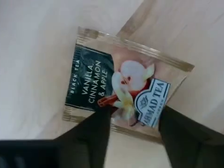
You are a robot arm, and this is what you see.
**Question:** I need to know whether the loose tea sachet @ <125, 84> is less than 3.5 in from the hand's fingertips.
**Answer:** yep

